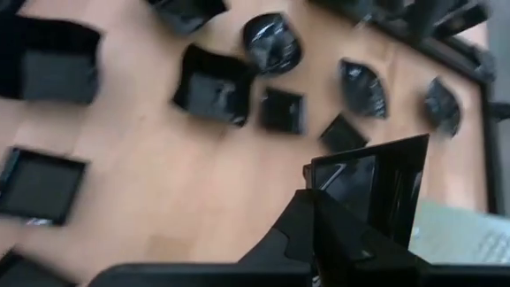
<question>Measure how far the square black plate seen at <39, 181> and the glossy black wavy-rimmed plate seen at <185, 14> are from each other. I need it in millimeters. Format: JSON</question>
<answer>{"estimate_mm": 242}</answer>
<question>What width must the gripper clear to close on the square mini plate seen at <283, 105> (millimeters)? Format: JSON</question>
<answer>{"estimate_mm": 60}</answer>
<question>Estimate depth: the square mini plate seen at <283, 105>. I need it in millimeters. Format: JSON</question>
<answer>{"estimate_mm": 385}</answer>
